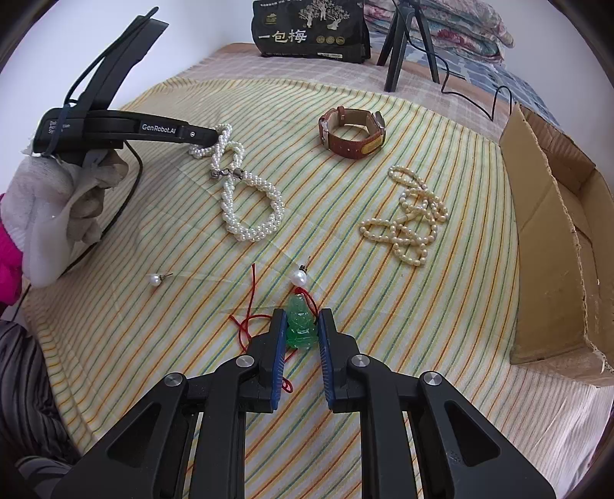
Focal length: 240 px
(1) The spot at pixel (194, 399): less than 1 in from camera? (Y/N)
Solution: N
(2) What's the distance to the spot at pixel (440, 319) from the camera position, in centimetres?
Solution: 11.1 cm
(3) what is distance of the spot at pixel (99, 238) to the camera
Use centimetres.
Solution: 16.0 cm
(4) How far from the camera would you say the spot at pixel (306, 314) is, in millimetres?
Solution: 118 mm
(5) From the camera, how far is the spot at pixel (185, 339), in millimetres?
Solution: 118 mm
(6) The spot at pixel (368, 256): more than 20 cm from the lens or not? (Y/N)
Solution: N
